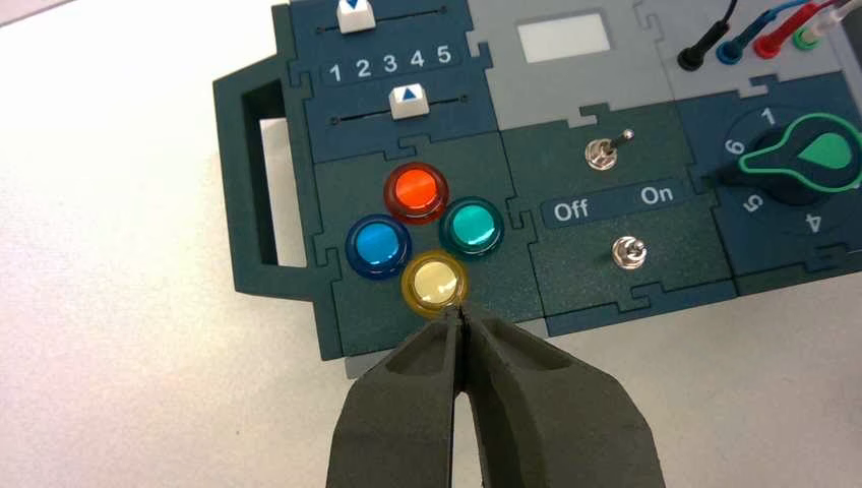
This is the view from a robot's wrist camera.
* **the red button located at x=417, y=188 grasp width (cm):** 3.1
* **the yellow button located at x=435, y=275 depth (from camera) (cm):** 21.0
